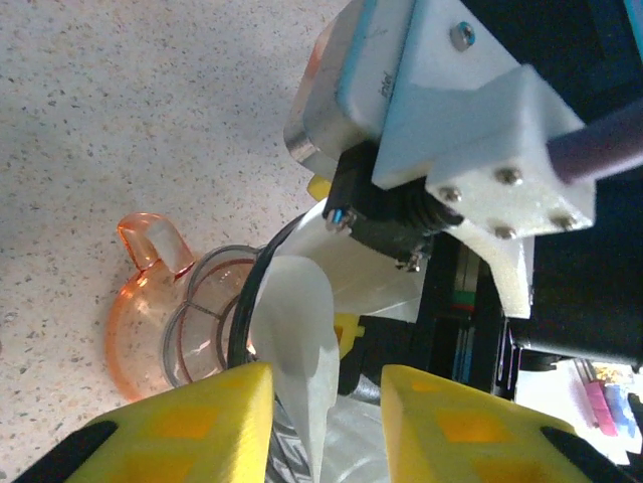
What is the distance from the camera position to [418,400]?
7.1cm

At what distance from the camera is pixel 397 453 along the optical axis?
7.5cm

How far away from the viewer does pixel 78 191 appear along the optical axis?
0.23 metres

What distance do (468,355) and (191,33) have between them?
30.8 centimetres

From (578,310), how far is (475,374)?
35mm

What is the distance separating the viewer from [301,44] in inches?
14.87

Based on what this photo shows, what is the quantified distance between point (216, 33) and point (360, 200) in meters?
0.31

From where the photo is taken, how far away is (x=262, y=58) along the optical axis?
0.34 metres

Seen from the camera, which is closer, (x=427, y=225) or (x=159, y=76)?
(x=427, y=225)

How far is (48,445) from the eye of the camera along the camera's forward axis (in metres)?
0.20

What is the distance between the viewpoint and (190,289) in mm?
175

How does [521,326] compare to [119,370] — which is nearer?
[521,326]

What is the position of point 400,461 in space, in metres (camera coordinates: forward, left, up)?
(0.072, -0.015, -0.041)

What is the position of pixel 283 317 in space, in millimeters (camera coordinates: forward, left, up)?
(105, 10, -21)

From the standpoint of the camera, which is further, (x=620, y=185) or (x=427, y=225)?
(x=620, y=185)

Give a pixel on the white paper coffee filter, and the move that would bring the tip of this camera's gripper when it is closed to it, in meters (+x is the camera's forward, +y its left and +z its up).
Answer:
[302, 322], offset (0.010, 0.006, 0.013)

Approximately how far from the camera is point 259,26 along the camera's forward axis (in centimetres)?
34.8

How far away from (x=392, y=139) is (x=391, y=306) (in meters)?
0.07
